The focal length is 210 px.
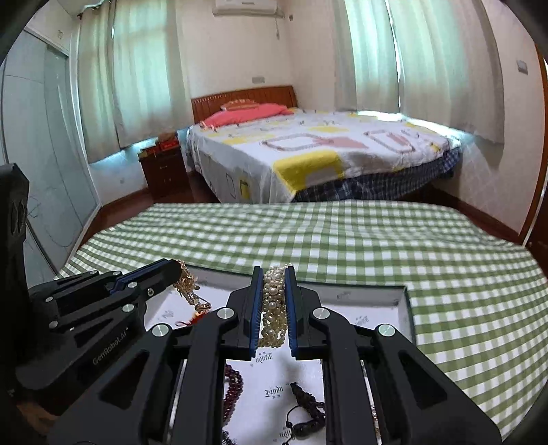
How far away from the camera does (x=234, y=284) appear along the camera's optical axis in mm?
275

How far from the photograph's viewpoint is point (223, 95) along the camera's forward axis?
2120 millimetres

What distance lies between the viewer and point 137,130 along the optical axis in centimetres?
178.3

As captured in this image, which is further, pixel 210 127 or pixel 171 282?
pixel 210 127

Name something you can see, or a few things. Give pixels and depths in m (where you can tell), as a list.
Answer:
- bundled pearl necklace (272, 308)
- bed (308, 147): 0.650 m
- shallow dark-rimmed tray (408, 308): 0.183 m

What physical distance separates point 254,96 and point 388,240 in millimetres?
2561

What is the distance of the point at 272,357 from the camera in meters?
0.192

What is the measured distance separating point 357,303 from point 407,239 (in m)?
0.168

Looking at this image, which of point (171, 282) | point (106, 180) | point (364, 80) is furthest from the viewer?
point (106, 180)

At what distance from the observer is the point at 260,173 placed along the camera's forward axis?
58.8 centimetres

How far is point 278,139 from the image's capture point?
0.806 metres

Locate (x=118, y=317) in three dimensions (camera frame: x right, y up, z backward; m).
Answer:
(-0.074, -0.046, -0.072)

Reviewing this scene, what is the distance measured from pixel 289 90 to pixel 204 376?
300.9 cm

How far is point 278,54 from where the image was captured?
219.9 cm

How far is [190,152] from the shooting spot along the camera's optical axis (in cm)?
207.5

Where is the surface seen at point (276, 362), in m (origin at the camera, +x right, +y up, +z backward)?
(0.002, -0.150, -0.187)

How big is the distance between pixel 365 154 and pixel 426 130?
2.814ft

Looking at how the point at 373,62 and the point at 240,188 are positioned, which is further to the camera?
the point at 373,62
